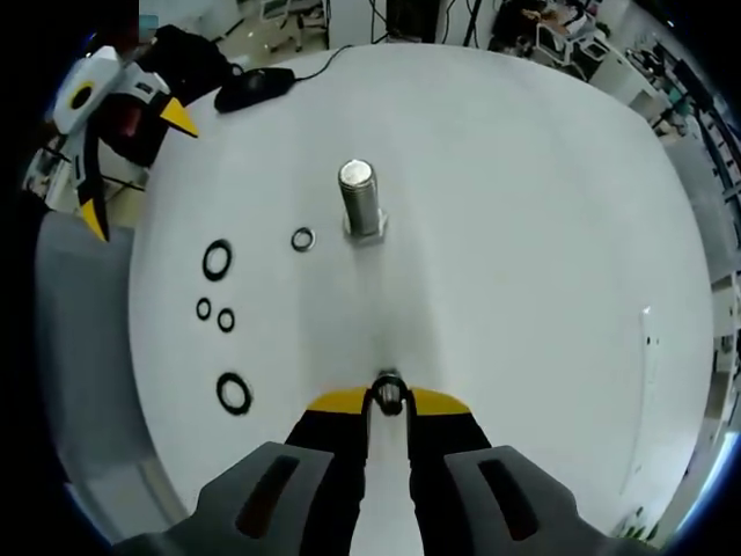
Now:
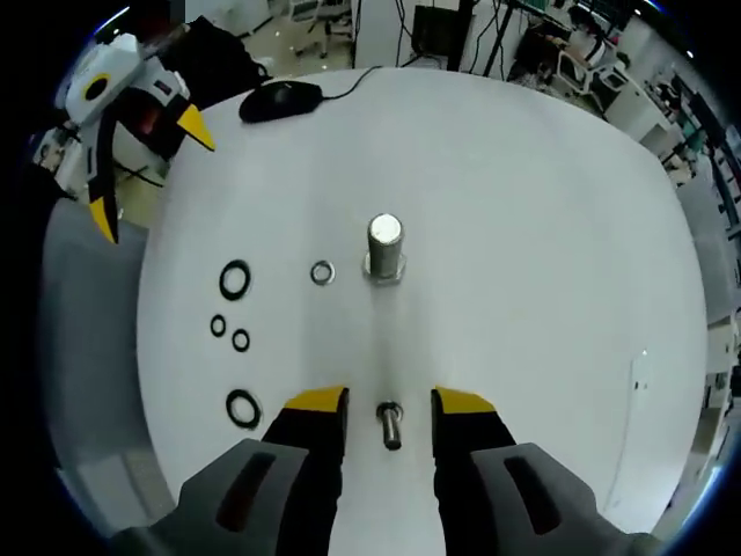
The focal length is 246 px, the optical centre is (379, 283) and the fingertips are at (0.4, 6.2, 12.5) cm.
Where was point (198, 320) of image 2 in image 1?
[184, 306]
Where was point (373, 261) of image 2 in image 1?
[352, 218]
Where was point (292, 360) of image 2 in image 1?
[278, 336]
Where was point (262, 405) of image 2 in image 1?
[252, 389]
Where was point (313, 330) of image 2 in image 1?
[297, 300]
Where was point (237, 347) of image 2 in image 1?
[223, 328]
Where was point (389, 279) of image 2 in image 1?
[372, 237]
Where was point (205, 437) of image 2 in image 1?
[202, 427]
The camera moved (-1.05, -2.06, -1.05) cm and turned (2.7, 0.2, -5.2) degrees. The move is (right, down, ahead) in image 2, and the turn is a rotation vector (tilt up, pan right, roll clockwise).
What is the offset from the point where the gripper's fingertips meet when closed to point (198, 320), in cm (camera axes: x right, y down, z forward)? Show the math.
Match in image 1: (184, 306)
Lens distortion: too large to triangulate
Depth by eye ≈ 17.7 cm
Right of the camera ≈ -16.4 cm
Down from the camera ≈ 3.3 cm
From the fingertips = (right, down, depth) - fingertips = (-16.4, 3.3, 17.7) - (0.4, 6.2, 12.5) = (-16.8, -2.9, 5.2) cm
Between the fingers? no
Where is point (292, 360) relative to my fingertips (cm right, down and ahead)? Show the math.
Match in image 1: (278, 336)
Lens distortion: too large to triangulate
Depth by eye ≈ 17.1 cm
Right of the camera ≈ -6.6 cm
Down from the camera ≈ 5.8 cm
From the fingertips = (right, down, depth) - fingertips = (-6.6, 5.8, 17.1) - (0.4, 6.2, 12.5) = (-7.0, -0.4, 4.6) cm
Between the fingers? no
